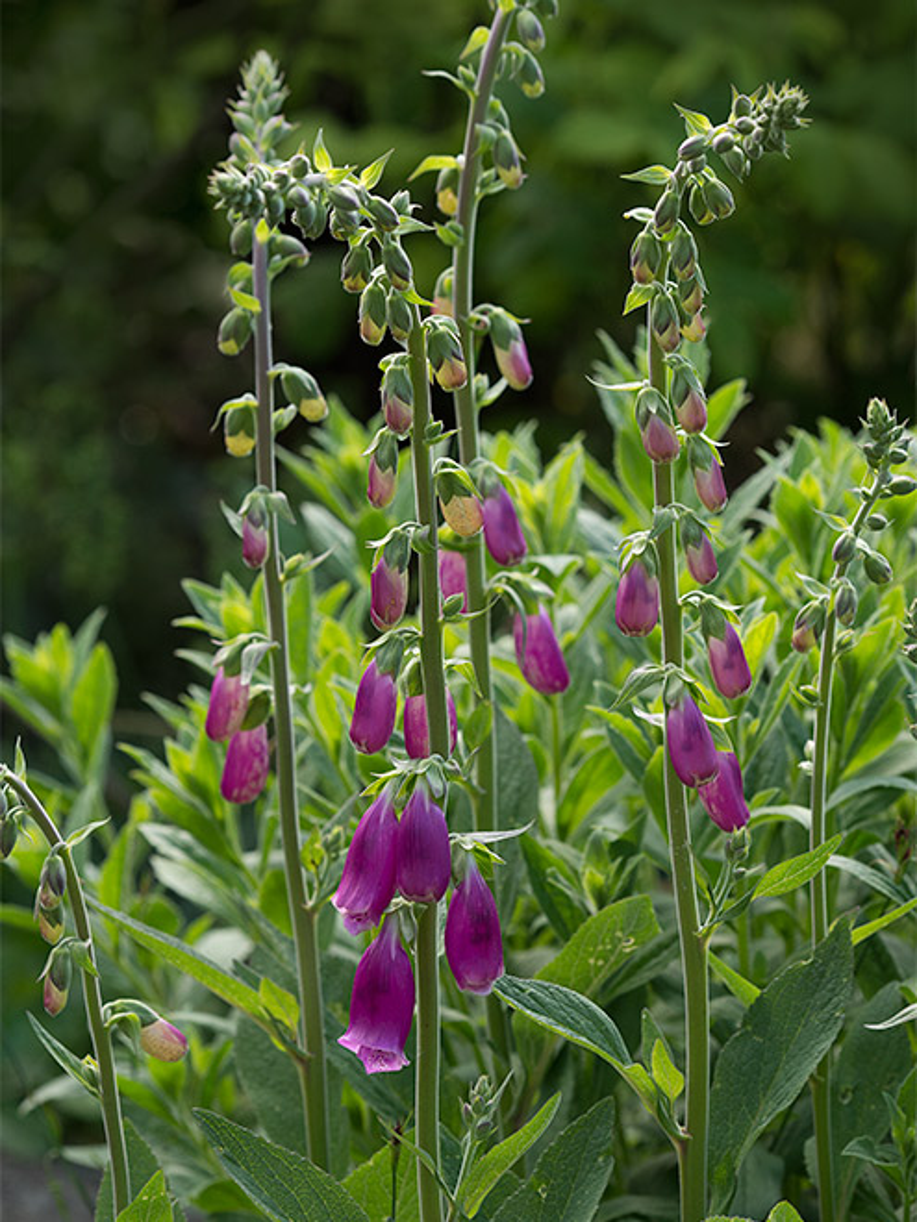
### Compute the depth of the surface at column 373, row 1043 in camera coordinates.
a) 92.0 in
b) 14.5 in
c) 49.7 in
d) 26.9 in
d

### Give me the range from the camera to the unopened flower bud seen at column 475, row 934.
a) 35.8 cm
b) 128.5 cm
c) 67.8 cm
c

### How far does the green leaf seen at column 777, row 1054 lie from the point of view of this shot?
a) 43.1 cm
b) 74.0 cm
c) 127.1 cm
b

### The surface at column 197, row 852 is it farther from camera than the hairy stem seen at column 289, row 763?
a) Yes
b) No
a

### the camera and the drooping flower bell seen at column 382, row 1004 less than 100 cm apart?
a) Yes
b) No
a

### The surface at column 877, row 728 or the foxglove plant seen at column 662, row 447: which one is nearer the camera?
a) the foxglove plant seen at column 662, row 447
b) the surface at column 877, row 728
a

